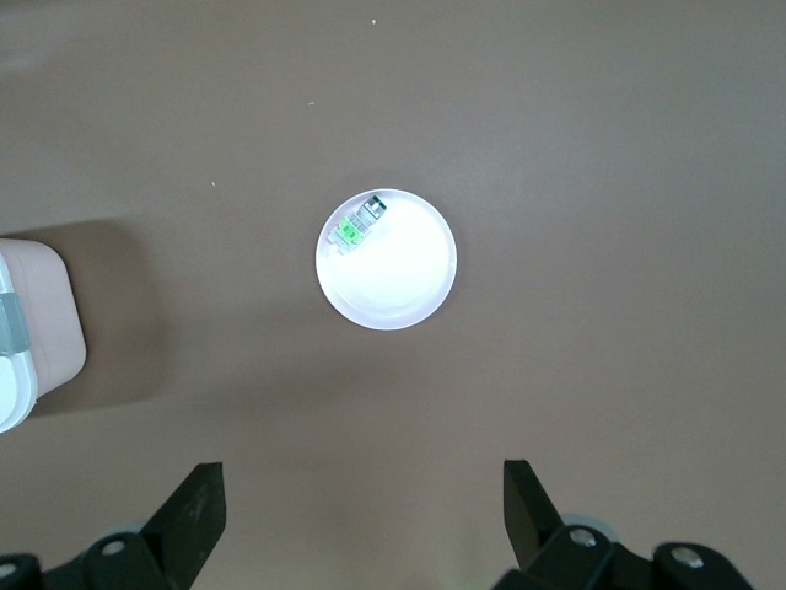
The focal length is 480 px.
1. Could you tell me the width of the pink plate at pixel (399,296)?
Around 186 mm.
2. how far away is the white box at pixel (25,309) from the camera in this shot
Around 536 mm.
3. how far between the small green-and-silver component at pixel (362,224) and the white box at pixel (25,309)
Around 402 mm.
